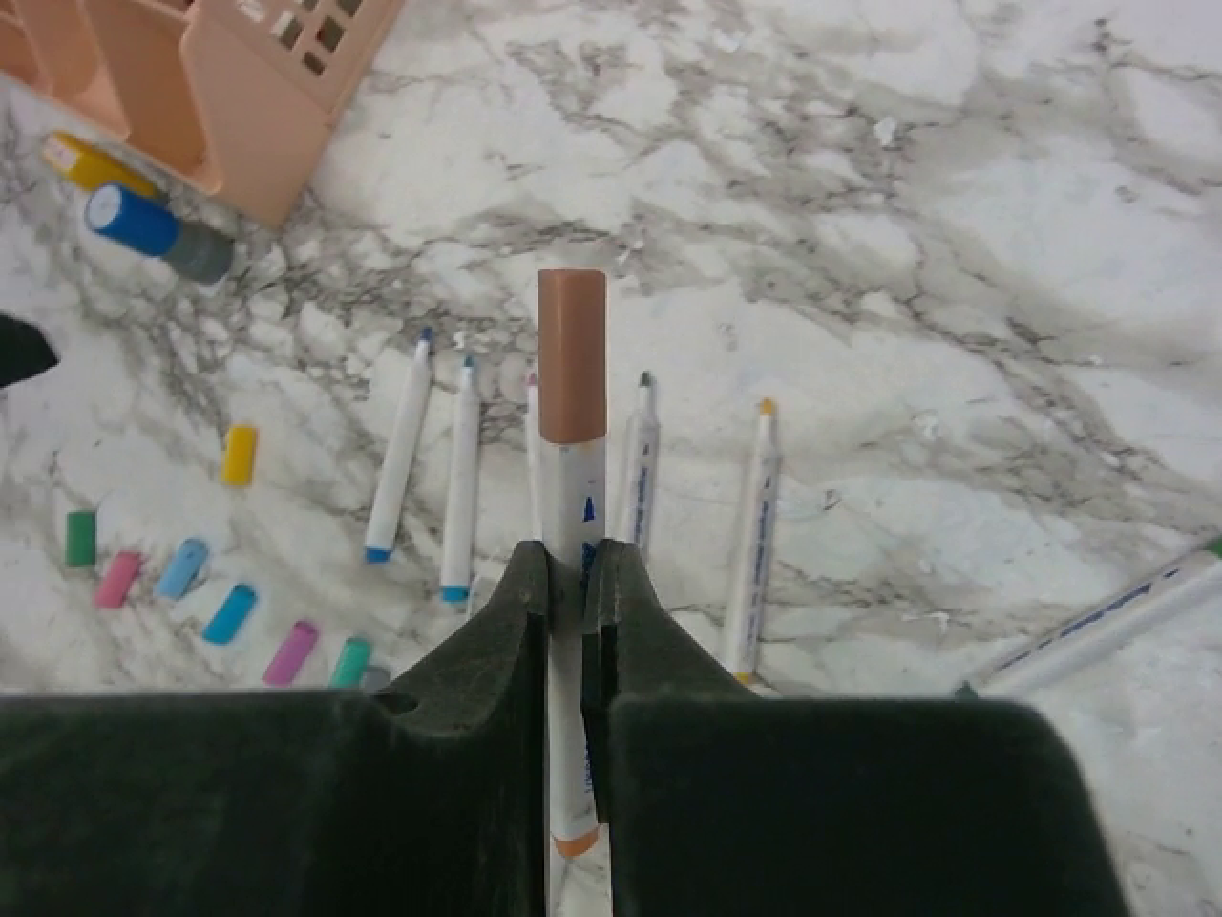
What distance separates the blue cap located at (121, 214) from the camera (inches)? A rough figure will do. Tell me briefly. The depth is 14 in.
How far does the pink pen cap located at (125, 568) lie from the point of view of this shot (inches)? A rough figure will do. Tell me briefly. It's about 16 in away.
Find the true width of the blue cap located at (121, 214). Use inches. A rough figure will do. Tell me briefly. It measures about 1 in.
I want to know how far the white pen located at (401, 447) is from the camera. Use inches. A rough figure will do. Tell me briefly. About 14 in from the camera.
